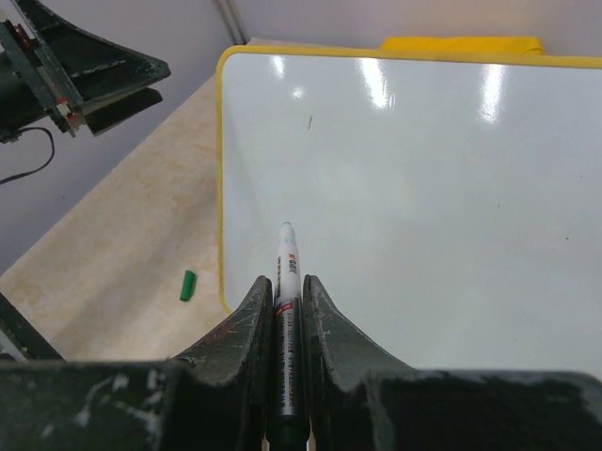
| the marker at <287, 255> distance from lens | 171 millimetres |
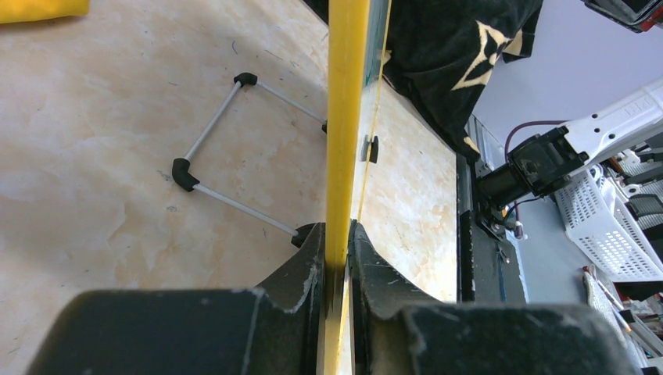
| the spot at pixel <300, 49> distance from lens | 447 millimetres |
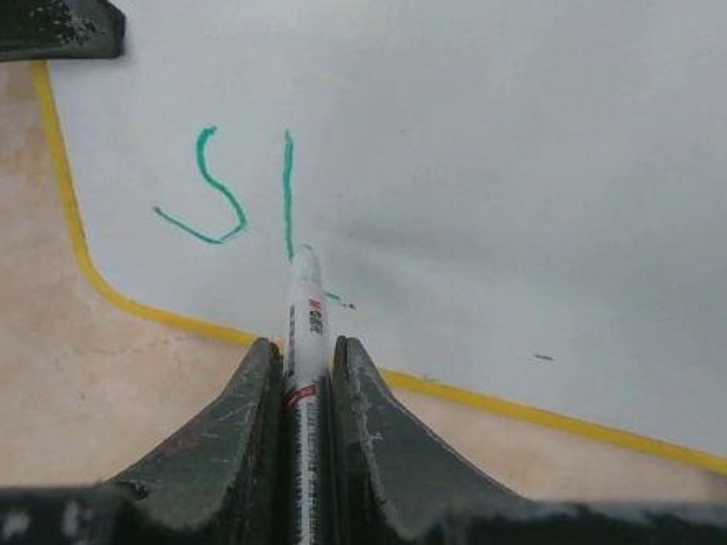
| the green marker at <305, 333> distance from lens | 151 millimetres |
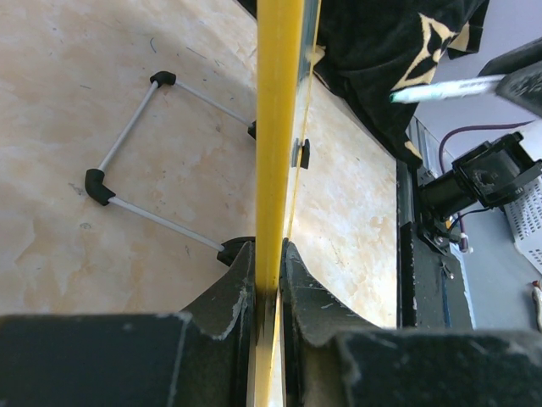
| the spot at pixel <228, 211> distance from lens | 304 millimetres |
